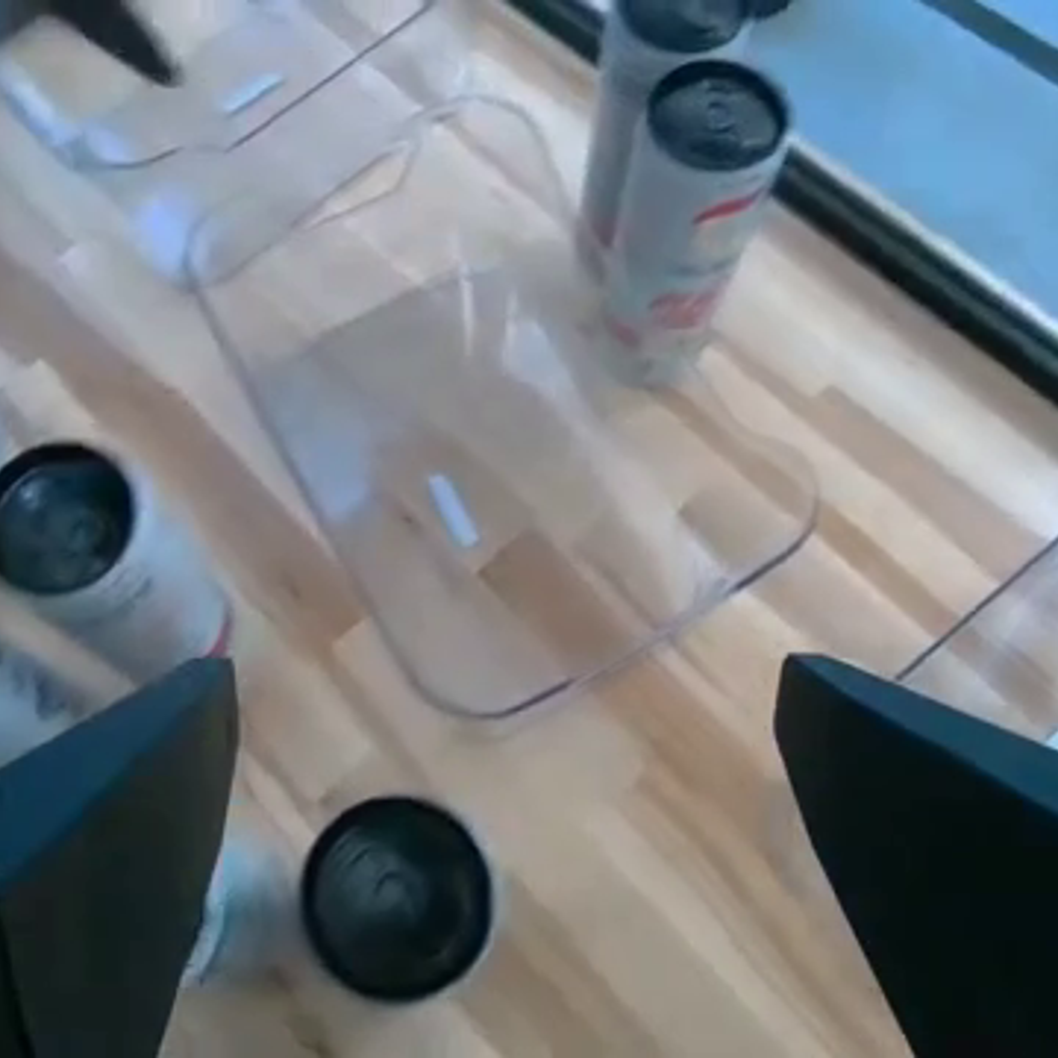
- the soda can at pixel (80, 542) est. width: 5 centimetres
